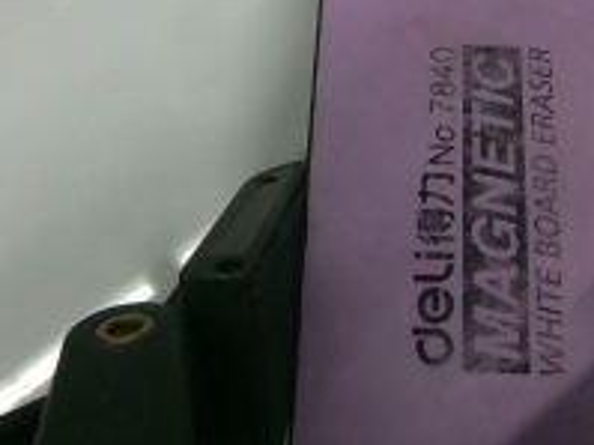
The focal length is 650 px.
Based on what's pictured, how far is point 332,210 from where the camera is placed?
82mm

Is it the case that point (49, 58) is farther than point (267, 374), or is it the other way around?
point (49, 58)

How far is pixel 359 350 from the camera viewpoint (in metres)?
0.077

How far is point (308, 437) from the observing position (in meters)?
0.076

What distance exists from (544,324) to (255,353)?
0.034m

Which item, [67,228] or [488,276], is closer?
[488,276]

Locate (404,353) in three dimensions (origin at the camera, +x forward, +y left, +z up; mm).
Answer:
(76, -13, -15)

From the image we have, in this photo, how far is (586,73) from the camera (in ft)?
0.267

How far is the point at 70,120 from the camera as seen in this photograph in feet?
0.440

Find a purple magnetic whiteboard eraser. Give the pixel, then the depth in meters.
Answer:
(479,234), 0.078 meters

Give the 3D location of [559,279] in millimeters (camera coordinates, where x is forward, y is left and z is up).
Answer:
(75, -32, -7)

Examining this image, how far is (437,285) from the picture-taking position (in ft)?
0.254

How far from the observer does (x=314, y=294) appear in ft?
0.262

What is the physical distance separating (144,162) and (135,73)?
0.064ft

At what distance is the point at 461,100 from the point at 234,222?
33 mm

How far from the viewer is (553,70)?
0.269 ft

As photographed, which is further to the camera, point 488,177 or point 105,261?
point 105,261

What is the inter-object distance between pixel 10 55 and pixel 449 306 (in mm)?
107
